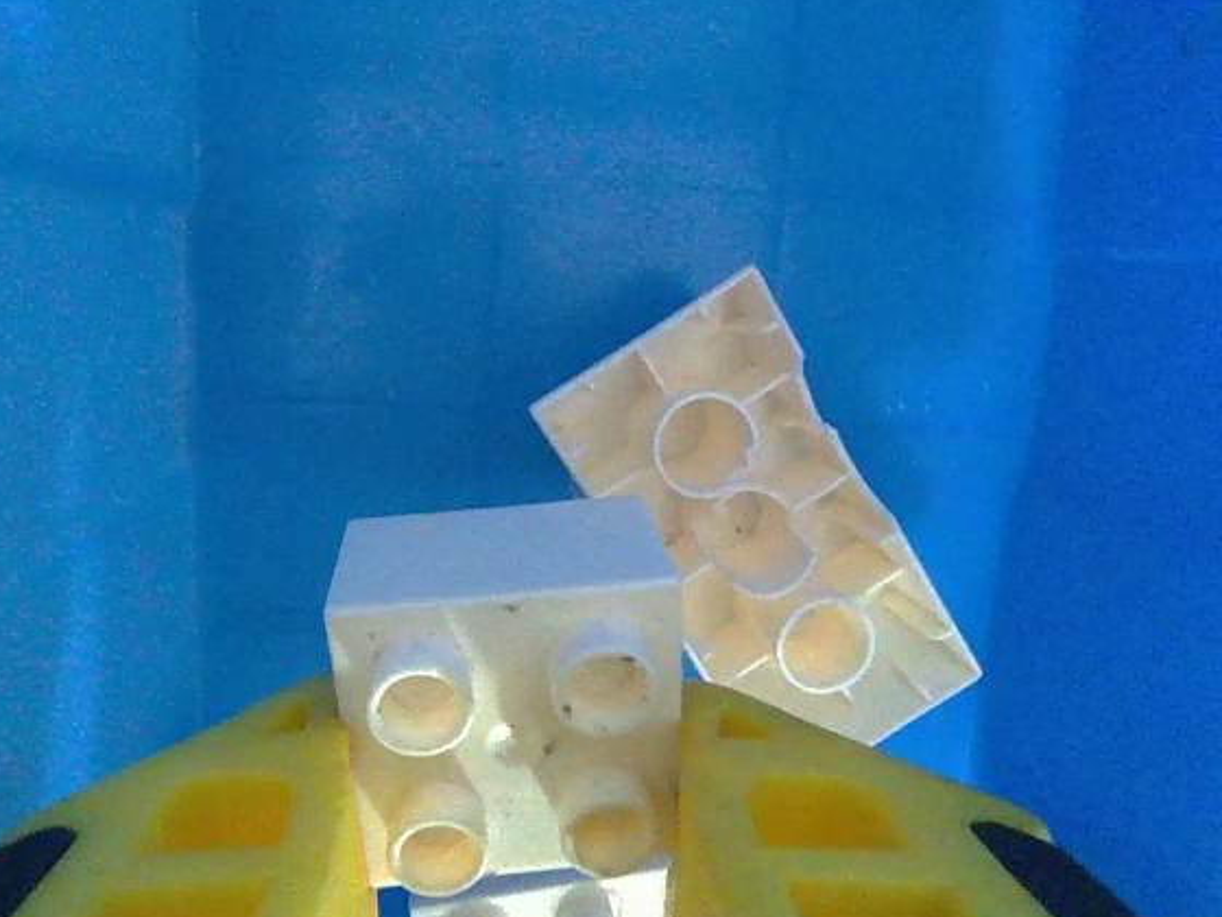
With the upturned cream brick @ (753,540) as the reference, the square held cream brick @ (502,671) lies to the left in the picture.
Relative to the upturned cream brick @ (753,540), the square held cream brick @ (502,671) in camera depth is closer.
